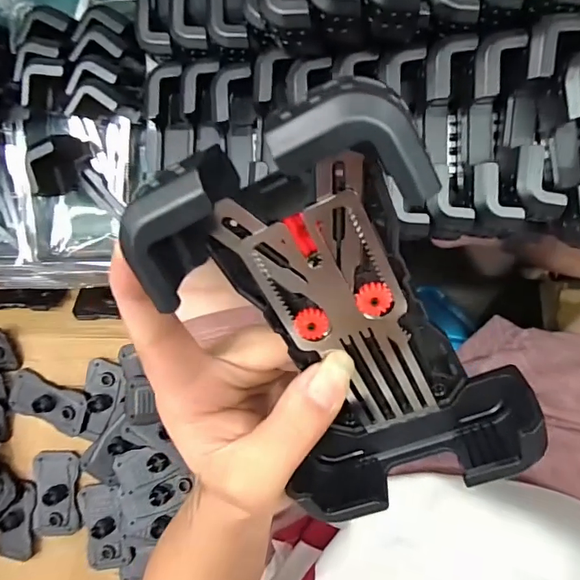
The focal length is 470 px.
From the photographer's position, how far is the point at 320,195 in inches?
5.73

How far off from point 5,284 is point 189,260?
11.33 inches

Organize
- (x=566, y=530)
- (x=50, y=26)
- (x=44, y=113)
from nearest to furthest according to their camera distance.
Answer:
(x=566, y=530), (x=50, y=26), (x=44, y=113)

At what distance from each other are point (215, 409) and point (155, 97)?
19.2cm

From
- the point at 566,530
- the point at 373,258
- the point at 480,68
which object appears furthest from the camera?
the point at 566,530

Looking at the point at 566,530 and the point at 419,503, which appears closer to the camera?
the point at 566,530

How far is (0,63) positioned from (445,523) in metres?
0.450

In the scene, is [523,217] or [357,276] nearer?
[357,276]

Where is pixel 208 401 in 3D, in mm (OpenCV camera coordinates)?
(-32, 44, 184)

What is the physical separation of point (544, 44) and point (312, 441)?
0.699ft

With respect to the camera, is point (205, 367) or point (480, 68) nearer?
point (205, 367)

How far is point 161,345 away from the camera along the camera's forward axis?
165 millimetres

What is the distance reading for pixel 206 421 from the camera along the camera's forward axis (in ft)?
0.599

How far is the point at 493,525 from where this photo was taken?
31.6 cm

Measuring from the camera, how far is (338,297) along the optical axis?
0.526ft

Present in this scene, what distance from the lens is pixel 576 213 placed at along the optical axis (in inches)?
8.94

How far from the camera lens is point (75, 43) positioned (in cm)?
31.5

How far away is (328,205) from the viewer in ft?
0.479

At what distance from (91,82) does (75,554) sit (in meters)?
0.626

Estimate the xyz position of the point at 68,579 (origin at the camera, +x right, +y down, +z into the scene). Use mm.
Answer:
(-310, 406, 656)

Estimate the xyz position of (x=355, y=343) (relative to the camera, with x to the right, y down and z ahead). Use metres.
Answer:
(0.024, 0.020, 0.170)

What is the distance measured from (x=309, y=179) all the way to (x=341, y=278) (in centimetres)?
3.5

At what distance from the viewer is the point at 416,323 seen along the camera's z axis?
0.544 ft
